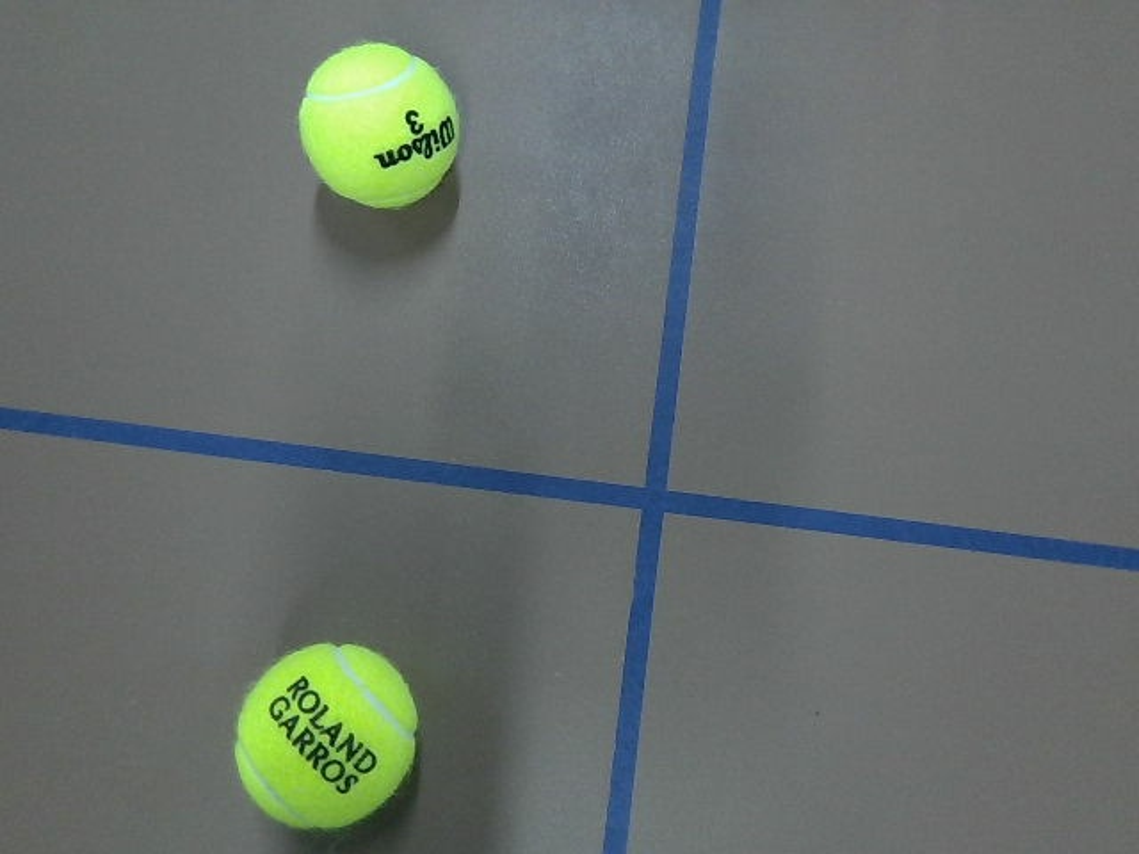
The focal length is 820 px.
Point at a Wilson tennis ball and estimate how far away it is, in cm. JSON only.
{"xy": [378, 120], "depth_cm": 33.9}
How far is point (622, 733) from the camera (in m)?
0.362
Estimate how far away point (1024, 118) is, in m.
0.408
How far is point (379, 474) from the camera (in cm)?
37.9
